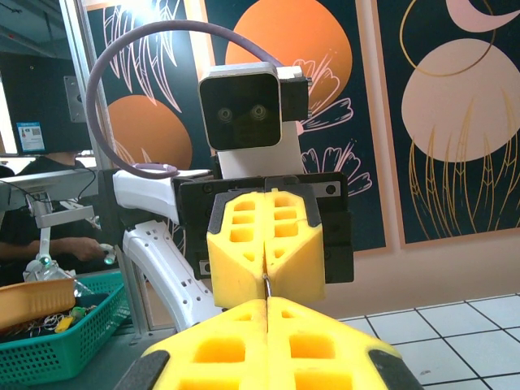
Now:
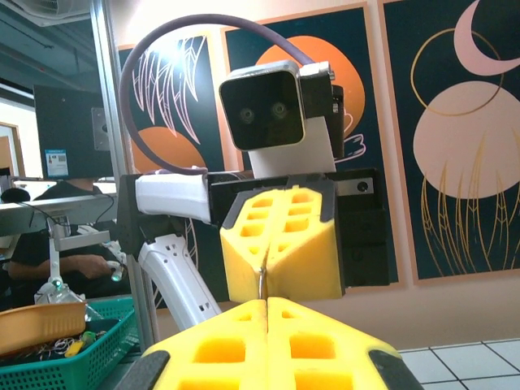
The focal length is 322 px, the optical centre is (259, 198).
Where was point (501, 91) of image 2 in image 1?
[492, 49]
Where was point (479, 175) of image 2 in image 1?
[467, 137]
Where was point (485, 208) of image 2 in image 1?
[472, 171]
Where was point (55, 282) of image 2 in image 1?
[43, 259]
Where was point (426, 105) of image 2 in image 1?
[416, 65]
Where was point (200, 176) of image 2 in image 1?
moved
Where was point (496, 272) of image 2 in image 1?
[480, 234]
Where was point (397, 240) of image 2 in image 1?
[385, 205]
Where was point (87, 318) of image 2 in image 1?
[77, 294]
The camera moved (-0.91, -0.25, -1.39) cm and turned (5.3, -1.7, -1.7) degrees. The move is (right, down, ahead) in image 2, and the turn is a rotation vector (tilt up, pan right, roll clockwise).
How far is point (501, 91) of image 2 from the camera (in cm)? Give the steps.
In image 1: (492, 49)
Lens distortion: small
Without the rotation = (492, 49) rotated by (-5.3, 1.7, 1.7) degrees = (502, 88)
Shift in y = 88 − 91 = -3 px, too small to triangulate
Estimated depth ≈ 67.6 cm
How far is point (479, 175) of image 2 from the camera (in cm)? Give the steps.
In image 1: (467, 137)
Lens distortion: small
Without the rotation = (467, 137) rotated by (-5.3, 1.7, 1.7) degrees = (479, 173)
Shift in y = 173 − 175 = -2 px, too small to triangulate
Estimated depth ≈ 68.7 cm
